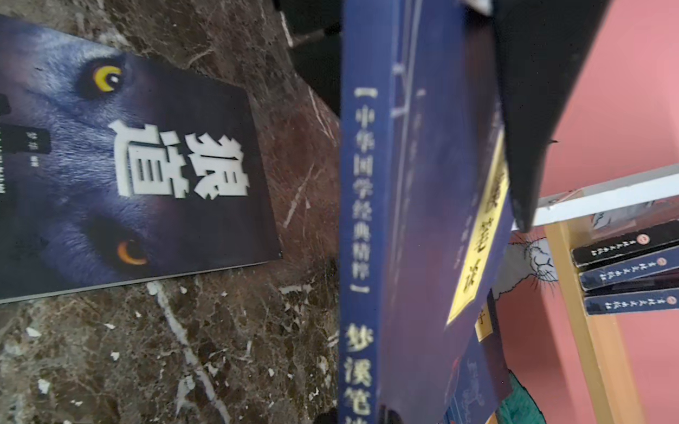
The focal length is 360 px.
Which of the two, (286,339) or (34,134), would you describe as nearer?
(34,134)

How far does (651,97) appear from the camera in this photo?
1.551 feet

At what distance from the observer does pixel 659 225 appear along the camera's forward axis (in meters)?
0.227

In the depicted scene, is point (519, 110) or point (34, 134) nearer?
point (519, 110)

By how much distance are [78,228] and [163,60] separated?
0.476 feet

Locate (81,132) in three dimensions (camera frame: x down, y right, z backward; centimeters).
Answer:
(-4.3, -15.0, -22.1)

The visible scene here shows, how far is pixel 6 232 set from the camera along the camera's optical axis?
0.604 ft

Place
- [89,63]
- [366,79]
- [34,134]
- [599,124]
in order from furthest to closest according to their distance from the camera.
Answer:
1. [599,124]
2. [89,63]
3. [34,134]
4. [366,79]

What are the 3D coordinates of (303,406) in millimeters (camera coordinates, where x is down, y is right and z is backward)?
(156, -30, -307)

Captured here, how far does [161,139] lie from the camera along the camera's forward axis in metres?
0.255

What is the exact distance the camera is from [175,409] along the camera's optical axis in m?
0.233

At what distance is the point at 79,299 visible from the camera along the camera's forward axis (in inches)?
8.33

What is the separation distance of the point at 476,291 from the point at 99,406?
0.692 ft

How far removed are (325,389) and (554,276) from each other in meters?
0.418

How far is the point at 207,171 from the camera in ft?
0.897

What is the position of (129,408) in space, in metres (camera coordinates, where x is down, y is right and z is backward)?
(0.109, -0.123, -0.216)

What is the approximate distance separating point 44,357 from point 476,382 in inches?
14.72

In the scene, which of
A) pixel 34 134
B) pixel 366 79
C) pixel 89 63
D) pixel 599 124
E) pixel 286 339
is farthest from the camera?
pixel 599 124

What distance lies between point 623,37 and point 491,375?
0.455 meters

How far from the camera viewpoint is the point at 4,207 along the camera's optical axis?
18.6 centimetres

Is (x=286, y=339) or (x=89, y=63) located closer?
(x=89, y=63)

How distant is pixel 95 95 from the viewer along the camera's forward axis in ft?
0.763

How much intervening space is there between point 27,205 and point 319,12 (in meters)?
0.191
